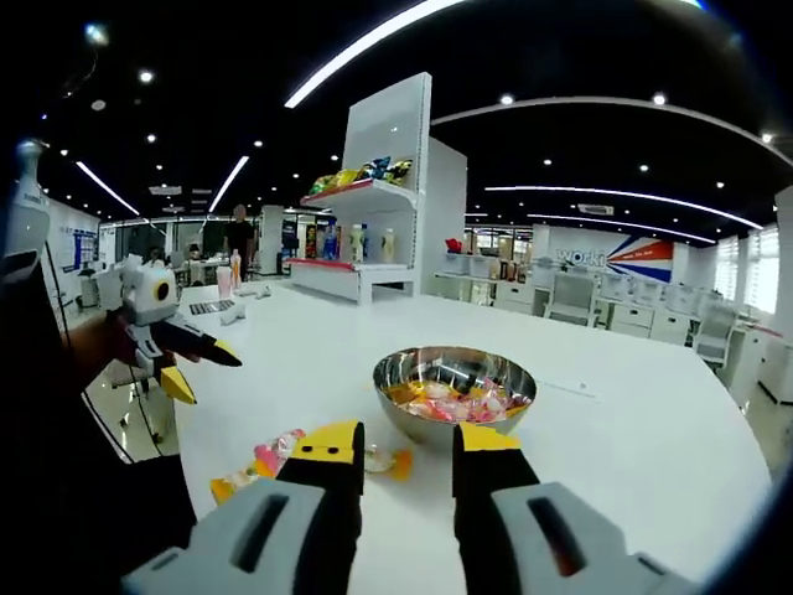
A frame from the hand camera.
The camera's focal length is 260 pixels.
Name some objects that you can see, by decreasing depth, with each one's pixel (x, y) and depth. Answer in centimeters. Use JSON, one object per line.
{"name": "white storage bin", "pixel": [456, 264], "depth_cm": 294.9}
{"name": "white storage bin", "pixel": [480, 265], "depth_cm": 268.8}
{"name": "white drawer cabinet", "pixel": [511, 291], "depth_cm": 238.2}
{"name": "gray office chair", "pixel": [571, 300], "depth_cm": 197.6}
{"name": "snack bag", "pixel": [343, 177], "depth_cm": 125.4}
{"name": "snack bag", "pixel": [397, 172], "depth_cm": 120.4}
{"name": "white display shelf", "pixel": [367, 196], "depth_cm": 118.4}
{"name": "snack bag", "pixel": [376, 169], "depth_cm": 110.0}
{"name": "white display shelf", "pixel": [356, 282], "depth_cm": 107.4}
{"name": "silver metal bowl", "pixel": [462, 368], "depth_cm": 36.5}
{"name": "wrapped candy", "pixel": [273, 454], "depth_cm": 23.0}

